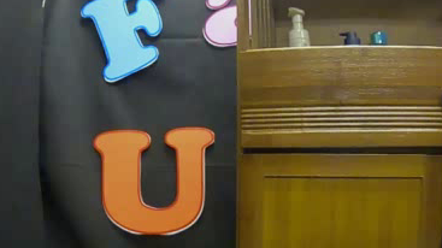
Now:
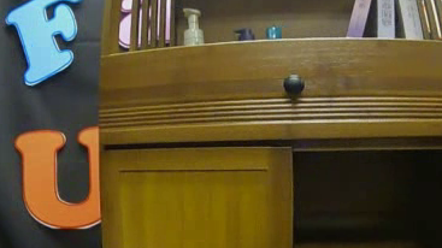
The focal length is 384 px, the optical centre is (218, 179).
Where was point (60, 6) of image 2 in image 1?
[142, 0]
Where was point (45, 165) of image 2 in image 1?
[127, 167]
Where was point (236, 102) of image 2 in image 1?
[391, 108]
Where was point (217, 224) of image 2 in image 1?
[369, 233]
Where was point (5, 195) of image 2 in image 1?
[82, 198]
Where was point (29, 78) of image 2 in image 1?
[109, 75]
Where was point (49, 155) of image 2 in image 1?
[133, 157]
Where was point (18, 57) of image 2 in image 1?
[97, 51]
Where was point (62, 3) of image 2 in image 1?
out of view
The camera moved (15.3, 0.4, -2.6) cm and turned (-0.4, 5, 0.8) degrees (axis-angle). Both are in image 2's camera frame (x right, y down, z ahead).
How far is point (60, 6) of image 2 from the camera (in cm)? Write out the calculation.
In image 1: (142, 0)
Lens distortion: too large to triangulate
Depth: about 93.3 cm
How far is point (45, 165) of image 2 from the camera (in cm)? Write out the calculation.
In image 1: (127, 167)
Lens distortion: too large to triangulate
Depth: about 94.8 cm
